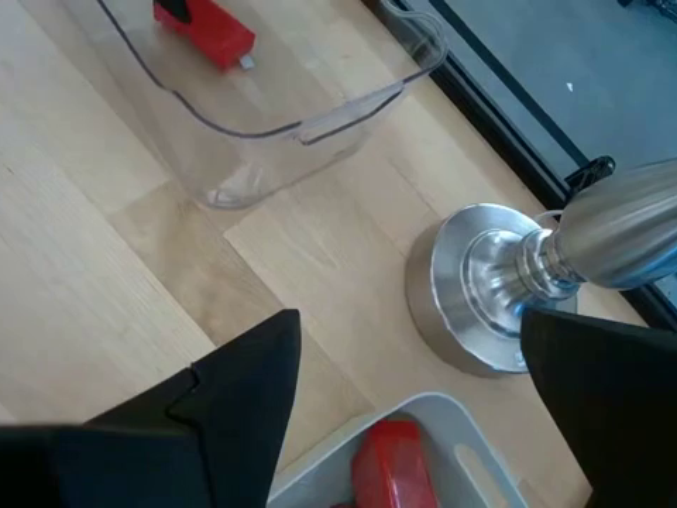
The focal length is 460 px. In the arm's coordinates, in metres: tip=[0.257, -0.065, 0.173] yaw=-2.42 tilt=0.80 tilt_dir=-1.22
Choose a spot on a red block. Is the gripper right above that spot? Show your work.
Red block: pixel (392, 484)
Where the gripper would land: (277, 390)
Offset right in the picture ≈ 0.051 m
Offset up in the picture ≈ -0.048 m
Picture right, in the arm's axes = (cos(yaw), sin(yaw)) = (cos(-2.42), sin(-2.42)) = (-0.751, -0.661)
Picture up, in the arm's axes = (-sin(yaw), cos(yaw)) = (0.661, -0.751)
Move = offset right * picture right + offset up * picture up = 0.051 * (-0.751, -0.661) + (-0.048) * (0.661, -0.751) = (-0.070, 0.002) m
New position = tip + move = (0.257, -0.065) + (-0.070, 0.002) = (0.187, -0.063) m
Length of the move = sqrt((-0.070)^2 + 0.002^2) = 0.070 m
Lined up (within 0.02 m)? 0.070 >= 0.02, so no
